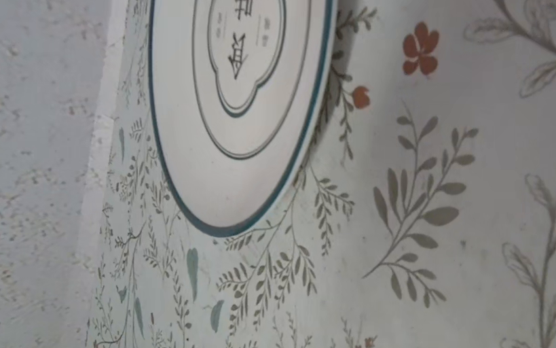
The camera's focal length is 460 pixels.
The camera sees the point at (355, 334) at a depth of 17.1 cm.
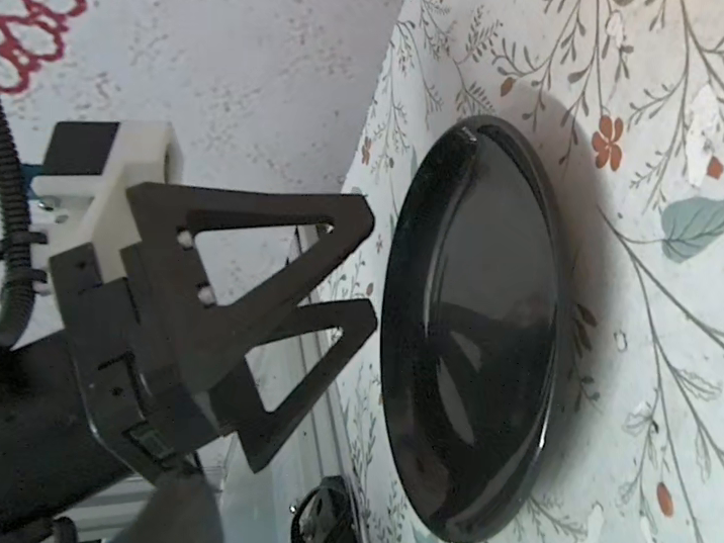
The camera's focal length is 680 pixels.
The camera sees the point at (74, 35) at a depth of 47.1 cm.
